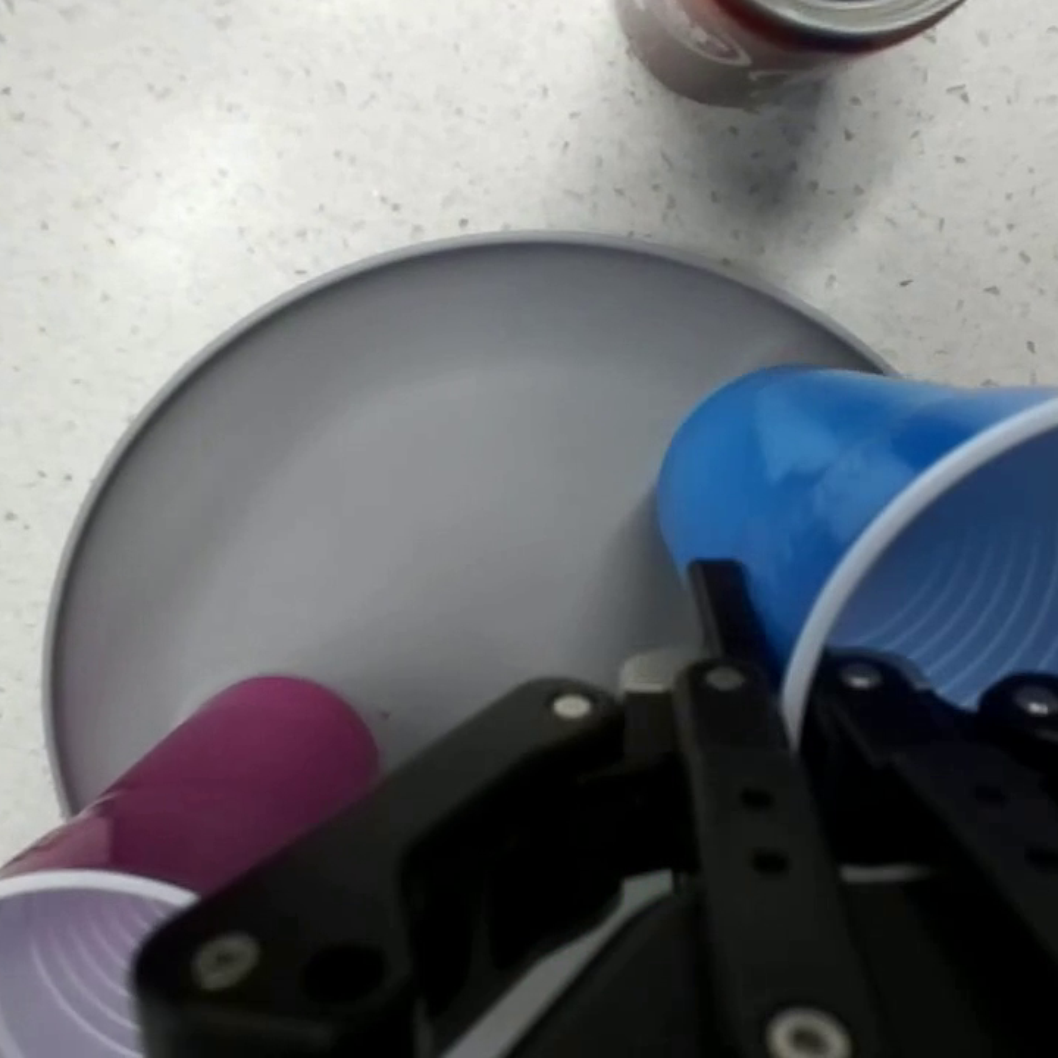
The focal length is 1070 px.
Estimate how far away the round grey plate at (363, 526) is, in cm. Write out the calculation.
Real size ~ 22.0 cm
Opposite edges: (49, 638), (849, 336)
Apparent size = sqrt((849 - 49)**2 + (638 - 336)**2) = 855 px
Distance = focal length * real size / apparent size = 1070 * 22.0 / 855 = 27.5 cm
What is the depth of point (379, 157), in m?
0.265
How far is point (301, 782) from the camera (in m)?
0.248
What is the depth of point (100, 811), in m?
0.217
